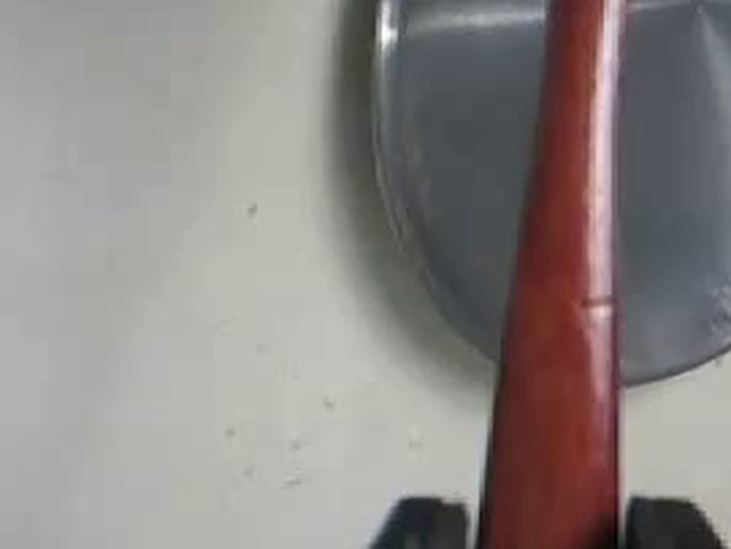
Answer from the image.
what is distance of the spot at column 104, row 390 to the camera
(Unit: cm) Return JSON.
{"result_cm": 28.0}
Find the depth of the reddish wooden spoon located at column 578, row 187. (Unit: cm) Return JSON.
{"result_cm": 11.5}
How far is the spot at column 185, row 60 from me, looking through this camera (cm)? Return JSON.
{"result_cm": 25.4}
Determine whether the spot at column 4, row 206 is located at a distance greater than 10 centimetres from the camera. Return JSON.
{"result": true}
